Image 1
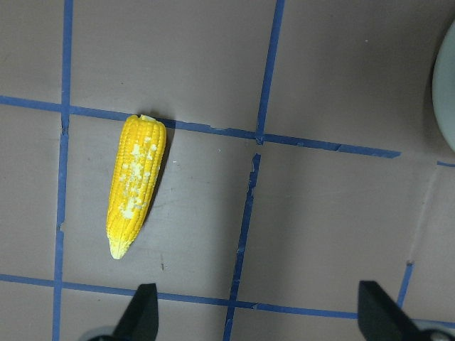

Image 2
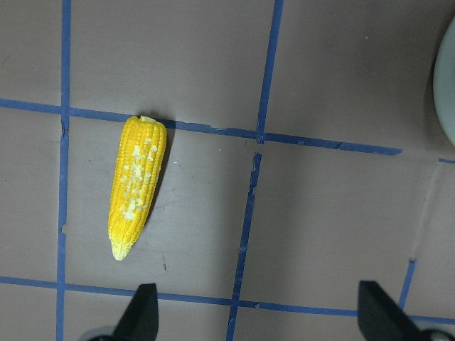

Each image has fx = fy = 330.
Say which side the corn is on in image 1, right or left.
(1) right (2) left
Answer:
2
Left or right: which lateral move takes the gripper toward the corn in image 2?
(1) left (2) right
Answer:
1
